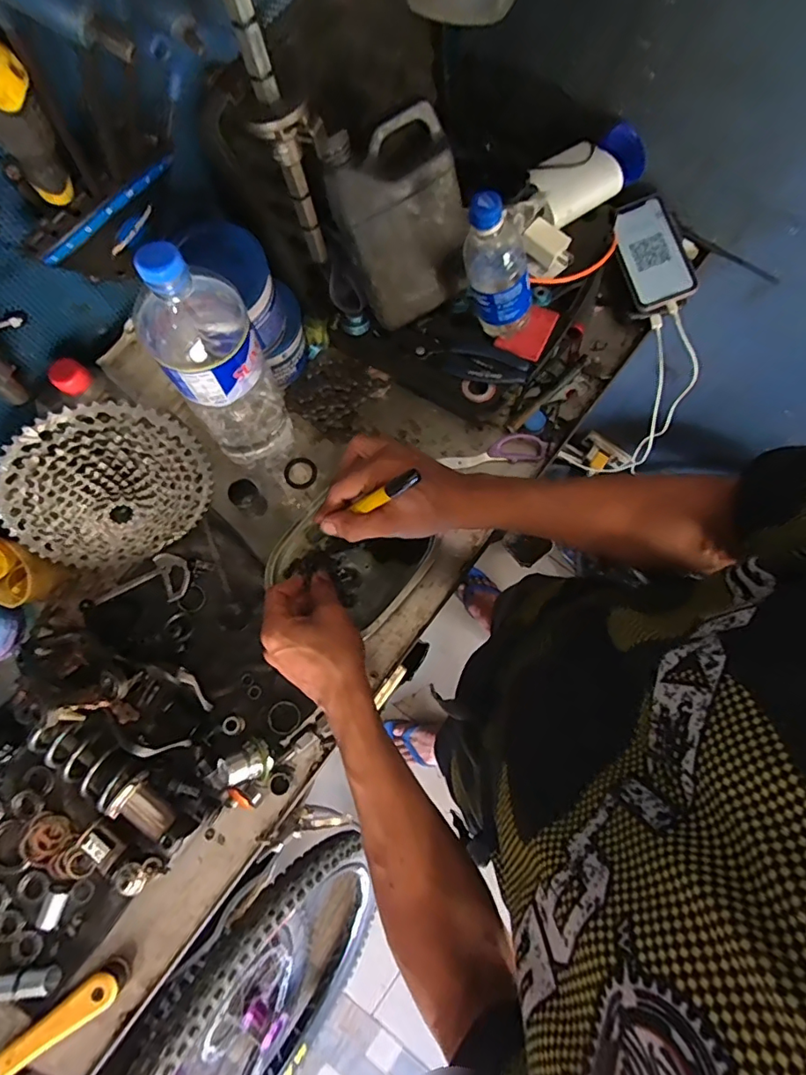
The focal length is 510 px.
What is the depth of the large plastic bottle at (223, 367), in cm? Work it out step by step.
Opposite edges: (153, 241), (265, 464)
Actual span ~ 24.4 cm
Apparent span = sqrt((265 - 153)**2 + (464 - 241)**2) = 250 px
Distance = focal length * actual span / apparent span = 510 * 24.4 / 250 = 49.8 cm
